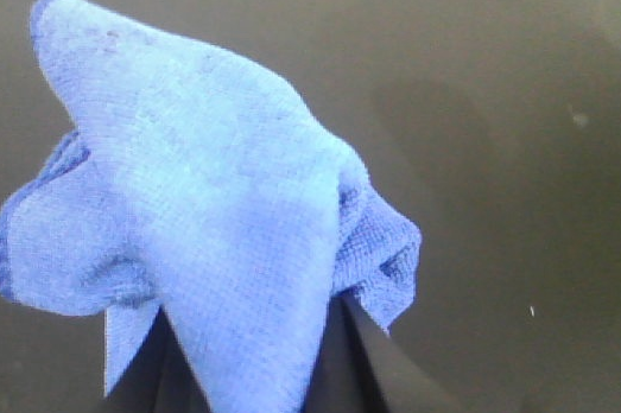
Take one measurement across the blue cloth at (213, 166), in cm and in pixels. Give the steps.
Actual size ≈ 6.5 cm
Opposite edges: (106, 317), (278, 76)
Apparent size = √((278 - 106)² + (317 - 76)²) = 296 px
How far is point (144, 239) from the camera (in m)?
0.103
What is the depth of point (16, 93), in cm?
41.7
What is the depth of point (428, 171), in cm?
42.9
